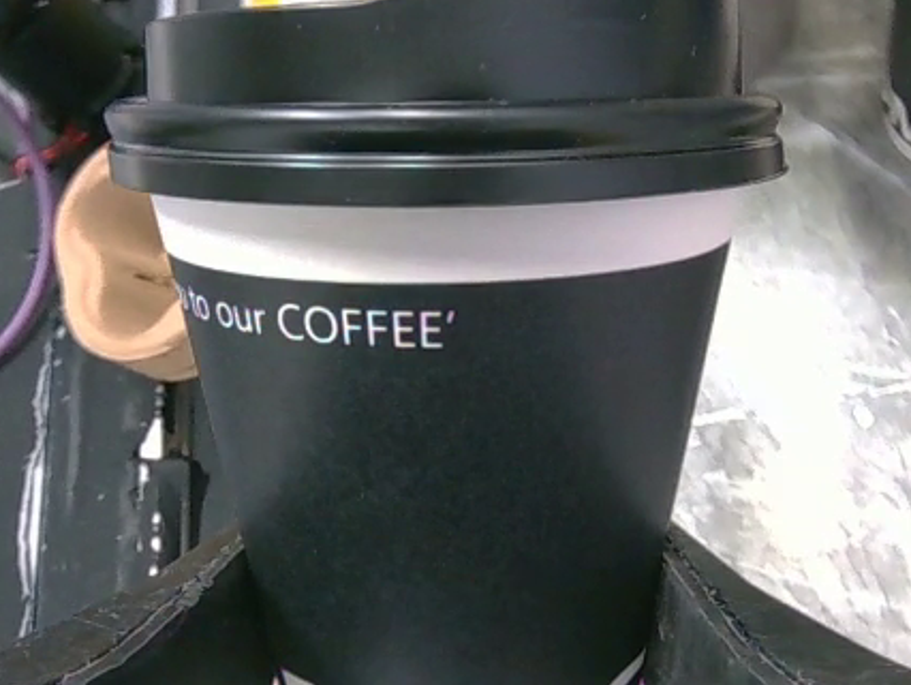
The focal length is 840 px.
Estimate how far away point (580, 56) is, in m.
0.081
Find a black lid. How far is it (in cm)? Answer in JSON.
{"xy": [544, 78], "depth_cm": 8.1}
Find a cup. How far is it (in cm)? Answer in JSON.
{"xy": [448, 294], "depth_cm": 8.5}
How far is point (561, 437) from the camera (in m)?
0.096
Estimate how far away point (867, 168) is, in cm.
33.3
